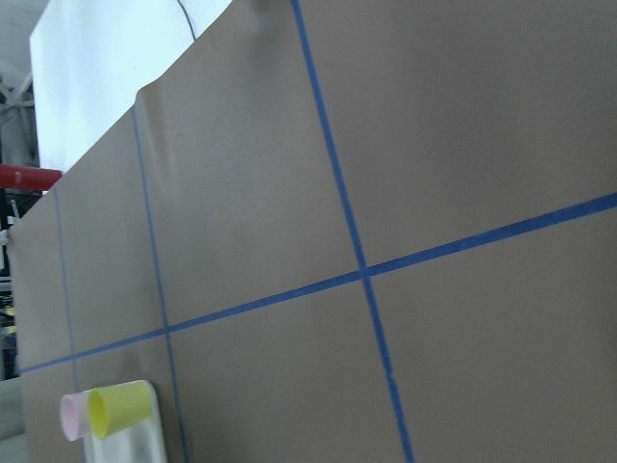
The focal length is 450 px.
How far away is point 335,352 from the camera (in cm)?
47.8

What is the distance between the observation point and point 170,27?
0.90 metres

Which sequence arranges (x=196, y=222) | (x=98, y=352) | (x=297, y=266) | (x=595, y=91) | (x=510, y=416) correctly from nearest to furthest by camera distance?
1. (x=595, y=91)
2. (x=510, y=416)
3. (x=297, y=266)
4. (x=196, y=222)
5. (x=98, y=352)

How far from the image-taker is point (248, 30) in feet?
1.90

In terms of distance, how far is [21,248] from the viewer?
47.54 inches

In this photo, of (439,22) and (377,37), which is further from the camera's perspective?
(377,37)

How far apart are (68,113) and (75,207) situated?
0.45 m

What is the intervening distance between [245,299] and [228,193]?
0.475 ft

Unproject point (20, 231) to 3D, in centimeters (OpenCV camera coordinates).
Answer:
(-78.9, 0.3, 121.5)

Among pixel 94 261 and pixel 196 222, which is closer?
pixel 196 222

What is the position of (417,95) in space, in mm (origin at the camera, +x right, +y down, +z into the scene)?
(101, -126, 416)

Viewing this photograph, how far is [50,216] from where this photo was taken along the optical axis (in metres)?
1.06

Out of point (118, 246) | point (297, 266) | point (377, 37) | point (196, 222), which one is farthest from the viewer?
point (118, 246)

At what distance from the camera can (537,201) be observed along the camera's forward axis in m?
0.35

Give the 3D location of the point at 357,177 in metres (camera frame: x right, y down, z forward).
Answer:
(0.049, -0.054, 0.461)

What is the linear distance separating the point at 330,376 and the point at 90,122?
1.00 metres

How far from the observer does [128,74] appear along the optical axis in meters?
1.02

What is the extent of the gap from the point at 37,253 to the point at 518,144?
1.16 m

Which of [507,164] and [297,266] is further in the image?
[297,266]

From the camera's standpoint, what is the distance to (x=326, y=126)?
0.49 meters

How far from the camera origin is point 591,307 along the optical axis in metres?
0.32

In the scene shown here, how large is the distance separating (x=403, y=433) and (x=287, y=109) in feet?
1.22

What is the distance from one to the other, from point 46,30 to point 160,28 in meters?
0.72
